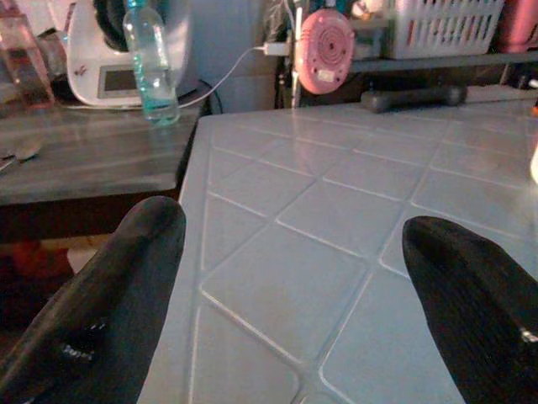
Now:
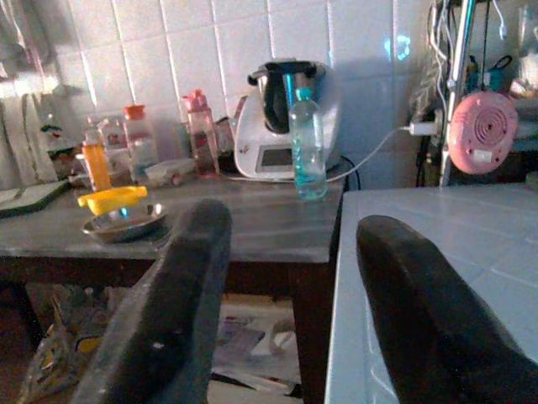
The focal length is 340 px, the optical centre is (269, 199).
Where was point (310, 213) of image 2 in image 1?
[160, 140]
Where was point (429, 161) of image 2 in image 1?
[281, 82]
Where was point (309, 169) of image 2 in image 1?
[157, 92]
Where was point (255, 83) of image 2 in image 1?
out of view
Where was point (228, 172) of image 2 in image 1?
[65, 99]
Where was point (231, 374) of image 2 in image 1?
hidden
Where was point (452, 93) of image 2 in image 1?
[298, 8]
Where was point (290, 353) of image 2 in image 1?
hidden
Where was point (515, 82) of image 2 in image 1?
[356, 5]
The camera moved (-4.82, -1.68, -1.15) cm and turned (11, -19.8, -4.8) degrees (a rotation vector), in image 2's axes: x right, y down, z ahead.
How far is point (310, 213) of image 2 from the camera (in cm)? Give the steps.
In image 1: (160, 140)
Lens distortion: small
Corrected for the turn = (160, 140) rotated by (-11, 19.8, 4.8) degrees = (284, 204)
Shift in x = 284 - 310 = -26 px
Pixels from centre = 284 - 269 = 15 px
Depth = (focal length * move right - pixels from centre * move ahead) / shift = (340 * (-4.82) - 15 * (-1.15)) / (-26) = (-1638.8 - (-17.25)) / (-26) = -1621.55 / (-26) = 62.4 cm
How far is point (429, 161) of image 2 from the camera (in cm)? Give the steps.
In image 1: (281, 82)
Lens distortion: small
Corrected for the turn = (281, 82) rotated by (-11, 19.8, 4.8) degrees = (409, 152)
Shift in x = 409 - 429 = -20 px
Pixels from centre = 409 - 269 = 140 px
Depth = (focal length * move right - pixels from centre * move ahead) / shift = (340 * (-4.82) - 140 * (-1.15)) / (-20) = (-1638.8 - (-161)) / (-20) = -1477.8 / (-20) = 73.9 cm
